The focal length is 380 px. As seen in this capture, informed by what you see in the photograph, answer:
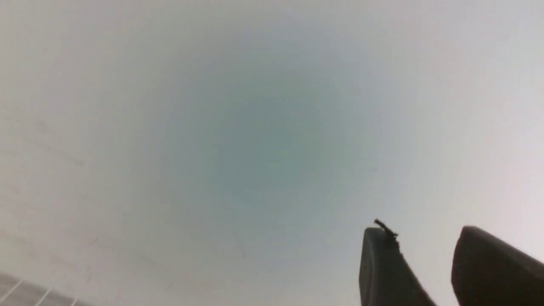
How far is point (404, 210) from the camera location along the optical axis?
0.449m

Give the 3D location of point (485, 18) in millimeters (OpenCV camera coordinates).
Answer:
(208, -137, 379)

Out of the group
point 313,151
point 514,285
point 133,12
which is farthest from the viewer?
point 313,151

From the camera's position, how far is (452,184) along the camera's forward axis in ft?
1.442

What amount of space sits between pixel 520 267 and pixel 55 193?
0.449 meters

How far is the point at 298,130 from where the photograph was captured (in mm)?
412

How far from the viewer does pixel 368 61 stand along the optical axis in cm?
39.0

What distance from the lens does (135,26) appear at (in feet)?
1.225

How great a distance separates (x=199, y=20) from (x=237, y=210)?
0.679ft

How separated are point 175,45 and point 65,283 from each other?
317mm

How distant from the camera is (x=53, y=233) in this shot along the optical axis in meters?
0.442

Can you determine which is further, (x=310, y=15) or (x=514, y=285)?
(x=310, y=15)

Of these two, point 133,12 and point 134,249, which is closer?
point 133,12

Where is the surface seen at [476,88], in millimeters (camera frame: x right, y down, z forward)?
(211, -72, 403)

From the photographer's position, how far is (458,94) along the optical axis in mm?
404

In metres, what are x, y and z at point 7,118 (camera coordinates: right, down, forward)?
(-0.274, -0.041, 0.396)

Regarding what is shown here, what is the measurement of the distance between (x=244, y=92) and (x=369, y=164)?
15.9 centimetres

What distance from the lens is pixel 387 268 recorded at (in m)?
0.087

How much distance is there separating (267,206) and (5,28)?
0.318 m

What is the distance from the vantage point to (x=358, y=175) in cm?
43.2

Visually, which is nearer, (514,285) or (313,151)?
(514,285)

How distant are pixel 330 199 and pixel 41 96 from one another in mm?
323

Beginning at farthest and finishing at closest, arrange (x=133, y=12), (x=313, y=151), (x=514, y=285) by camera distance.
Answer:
(x=313, y=151)
(x=133, y=12)
(x=514, y=285)
